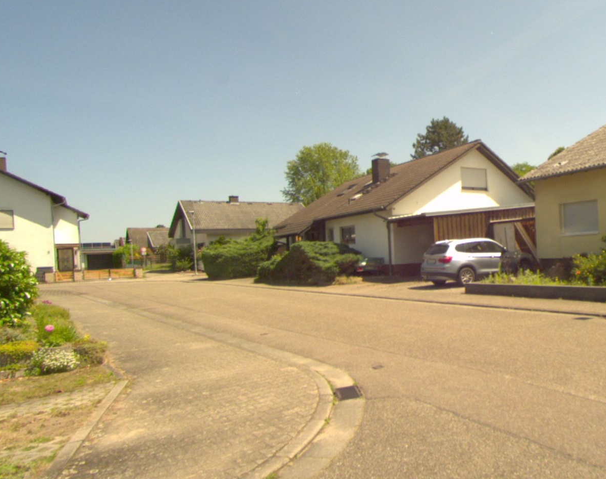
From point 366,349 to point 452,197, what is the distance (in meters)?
17.2

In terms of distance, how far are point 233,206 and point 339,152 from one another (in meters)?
30.5

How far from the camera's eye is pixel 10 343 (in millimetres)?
7523

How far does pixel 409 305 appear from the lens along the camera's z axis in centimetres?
1339

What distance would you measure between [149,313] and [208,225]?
32500 mm

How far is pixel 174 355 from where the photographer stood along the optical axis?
9.04 metres

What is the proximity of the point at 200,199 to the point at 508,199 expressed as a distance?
35181 mm

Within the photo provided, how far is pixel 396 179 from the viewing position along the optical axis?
87.2 feet

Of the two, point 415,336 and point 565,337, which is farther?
point 415,336

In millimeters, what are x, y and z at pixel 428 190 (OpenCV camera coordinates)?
(6319, -2492, 22457)

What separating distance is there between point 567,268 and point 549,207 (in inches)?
133

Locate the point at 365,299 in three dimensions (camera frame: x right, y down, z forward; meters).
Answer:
(2.21, 2.02, 15.62)

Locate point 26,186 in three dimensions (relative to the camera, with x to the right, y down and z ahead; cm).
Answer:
(-1893, -374, 4224)

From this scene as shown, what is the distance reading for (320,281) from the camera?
2143 cm

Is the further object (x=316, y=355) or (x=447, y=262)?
(x=447, y=262)

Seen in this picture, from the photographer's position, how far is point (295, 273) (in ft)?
76.0

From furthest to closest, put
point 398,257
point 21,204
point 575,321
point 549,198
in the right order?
point 21,204, point 398,257, point 549,198, point 575,321

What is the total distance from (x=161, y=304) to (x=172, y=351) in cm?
988

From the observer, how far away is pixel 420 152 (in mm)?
54087

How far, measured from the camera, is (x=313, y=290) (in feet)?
67.0

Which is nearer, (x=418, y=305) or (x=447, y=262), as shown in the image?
(x=418, y=305)

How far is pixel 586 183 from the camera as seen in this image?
1441 cm

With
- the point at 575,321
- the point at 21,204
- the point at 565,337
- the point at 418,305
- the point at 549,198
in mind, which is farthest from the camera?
the point at 21,204
